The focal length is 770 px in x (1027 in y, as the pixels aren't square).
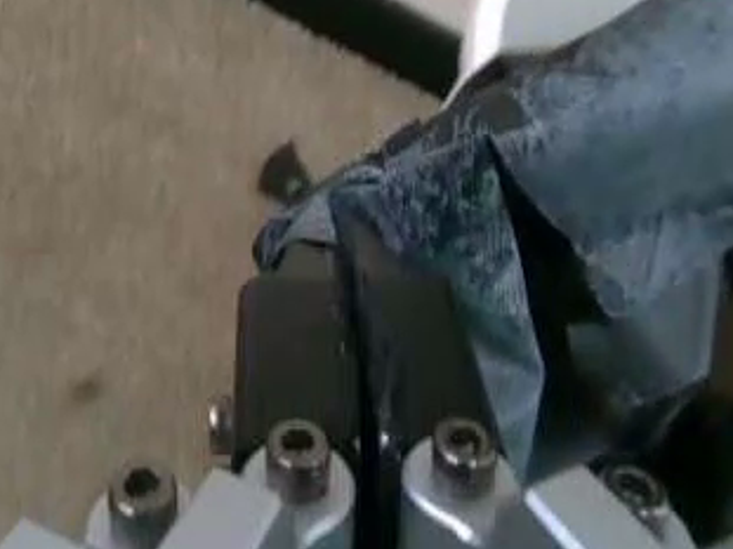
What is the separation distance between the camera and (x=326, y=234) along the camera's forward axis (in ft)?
0.437

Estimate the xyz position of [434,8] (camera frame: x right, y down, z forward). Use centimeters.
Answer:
(5.4, -16.5, 64.0)

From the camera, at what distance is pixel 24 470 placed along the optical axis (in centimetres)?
37.8

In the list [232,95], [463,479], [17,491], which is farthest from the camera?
[232,95]

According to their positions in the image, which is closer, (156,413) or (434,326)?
(434,326)

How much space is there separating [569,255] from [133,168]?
0.409m

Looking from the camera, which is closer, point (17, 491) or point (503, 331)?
point (503, 331)

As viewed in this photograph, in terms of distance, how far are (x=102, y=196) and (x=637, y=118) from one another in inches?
15.92

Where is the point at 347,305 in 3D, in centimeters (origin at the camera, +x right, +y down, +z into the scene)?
(-0.3, 0.4, 11.8)

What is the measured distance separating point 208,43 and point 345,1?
120 mm

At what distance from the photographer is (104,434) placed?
0.410 m

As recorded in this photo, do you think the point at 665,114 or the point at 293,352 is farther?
the point at 665,114

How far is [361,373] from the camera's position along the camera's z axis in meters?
0.107

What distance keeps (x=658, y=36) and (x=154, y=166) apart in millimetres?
418

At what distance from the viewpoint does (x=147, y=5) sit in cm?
56.3

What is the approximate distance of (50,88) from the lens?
488 mm

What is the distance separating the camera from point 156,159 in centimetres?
51.0

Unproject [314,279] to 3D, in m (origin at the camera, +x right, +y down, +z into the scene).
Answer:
(-0.009, 0.001, 0.123)

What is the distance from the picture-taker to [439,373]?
0.349 feet

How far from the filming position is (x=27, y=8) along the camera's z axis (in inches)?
19.87

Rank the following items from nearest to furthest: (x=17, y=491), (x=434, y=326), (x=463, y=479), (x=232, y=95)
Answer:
1. (x=463, y=479)
2. (x=434, y=326)
3. (x=17, y=491)
4. (x=232, y=95)

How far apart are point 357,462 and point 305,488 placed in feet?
0.036
